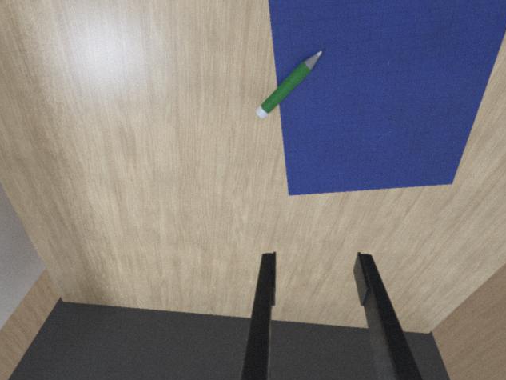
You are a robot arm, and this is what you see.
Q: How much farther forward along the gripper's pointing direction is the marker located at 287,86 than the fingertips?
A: 0.29 m
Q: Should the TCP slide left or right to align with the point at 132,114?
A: Left
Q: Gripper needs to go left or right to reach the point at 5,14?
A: Left
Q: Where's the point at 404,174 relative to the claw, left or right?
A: Right
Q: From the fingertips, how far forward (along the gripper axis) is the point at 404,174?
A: 0.31 m
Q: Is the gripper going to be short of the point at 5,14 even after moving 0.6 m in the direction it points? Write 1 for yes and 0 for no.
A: 0
